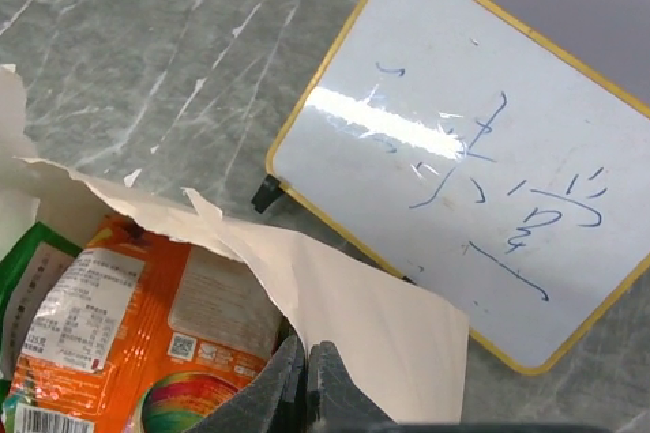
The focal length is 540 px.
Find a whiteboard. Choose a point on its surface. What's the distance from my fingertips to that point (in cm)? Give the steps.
Where the fingertips would meet: pixel (320, 345), depth ≈ 14.9 cm
Whiteboard: pixel (468, 153), depth ≈ 42.0 cm
Forward = object depth - fingertip depth = 42.0 - 14.9 = 27.1 cm
Right of the fingertips ≈ 11.0 cm
Down from the fingertips ≈ -12.0 cm
Distance = √(forward² + right² + down²) = √(27.1² + 11.0² + (-12.0)²) = 31.6 cm
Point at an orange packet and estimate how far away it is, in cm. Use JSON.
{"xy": [156, 326], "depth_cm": 25.5}
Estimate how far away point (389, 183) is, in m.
0.444
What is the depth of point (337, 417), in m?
0.089
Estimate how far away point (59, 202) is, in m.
0.282
